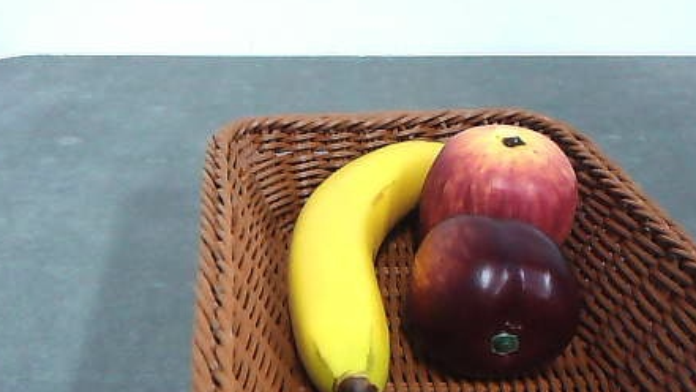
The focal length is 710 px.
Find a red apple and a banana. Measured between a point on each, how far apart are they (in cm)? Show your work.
Red apple: pixel (502, 173), depth ≈ 31.4 cm
Banana: pixel (344, 220), depth ≈ 32.2 cm
Gap across the image ≈ 7.1 cm
Depth gap = 32.2 - 31.4 = 0.8 cm
Total distance = √(gap across the image² + depth gap²) = √(7.1² + 0.8²) = 7.1 cm
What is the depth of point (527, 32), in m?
0.722
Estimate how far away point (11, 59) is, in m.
0.706
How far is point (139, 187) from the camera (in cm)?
46.5
